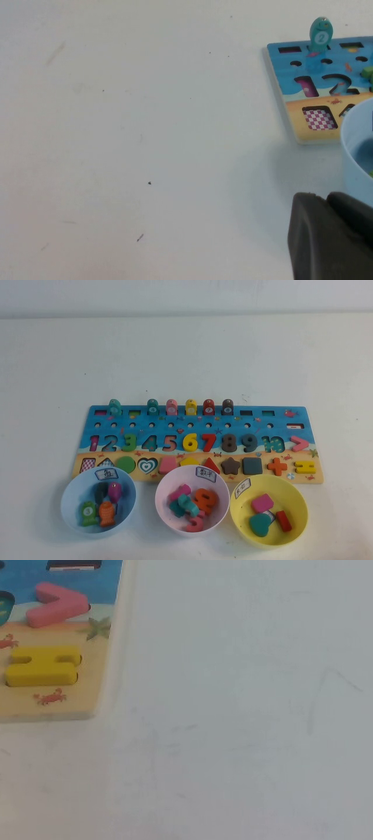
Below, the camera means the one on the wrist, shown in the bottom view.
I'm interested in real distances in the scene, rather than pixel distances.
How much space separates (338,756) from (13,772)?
144 millimetres

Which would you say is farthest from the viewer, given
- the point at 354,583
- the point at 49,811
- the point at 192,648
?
the point at 354,583

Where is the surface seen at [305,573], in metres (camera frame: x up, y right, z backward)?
(0.077, 0.072, -0.388)

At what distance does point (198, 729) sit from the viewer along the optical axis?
0.303 meters

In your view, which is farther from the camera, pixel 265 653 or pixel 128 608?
pixel 128 608

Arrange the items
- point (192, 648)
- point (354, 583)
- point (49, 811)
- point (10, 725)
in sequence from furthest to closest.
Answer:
point (354, 583) → point (192, 648) → point (10, 725) → point (49, 811)

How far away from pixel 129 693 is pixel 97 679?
1.8cm

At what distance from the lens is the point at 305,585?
378 millimetres

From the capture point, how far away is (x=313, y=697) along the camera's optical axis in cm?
31.3

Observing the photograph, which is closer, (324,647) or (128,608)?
(324,647)

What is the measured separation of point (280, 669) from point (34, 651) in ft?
0.417

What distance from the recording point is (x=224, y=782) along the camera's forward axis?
280mm

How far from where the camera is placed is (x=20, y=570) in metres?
0.401

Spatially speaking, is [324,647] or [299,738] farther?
[324,647]

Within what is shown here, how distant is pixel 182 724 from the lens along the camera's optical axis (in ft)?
1.005

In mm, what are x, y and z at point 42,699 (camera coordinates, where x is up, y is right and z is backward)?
(0, -71, -319)

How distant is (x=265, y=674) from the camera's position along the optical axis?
0.327 meters

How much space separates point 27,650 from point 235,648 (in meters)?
0.109

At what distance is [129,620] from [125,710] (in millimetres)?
71

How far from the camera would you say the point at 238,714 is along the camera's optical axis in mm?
308

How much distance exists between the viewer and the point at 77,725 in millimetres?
310

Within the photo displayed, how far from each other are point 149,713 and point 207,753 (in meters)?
0.038

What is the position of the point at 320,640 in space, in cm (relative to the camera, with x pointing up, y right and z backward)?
(3.2, 7.1, -34.2)
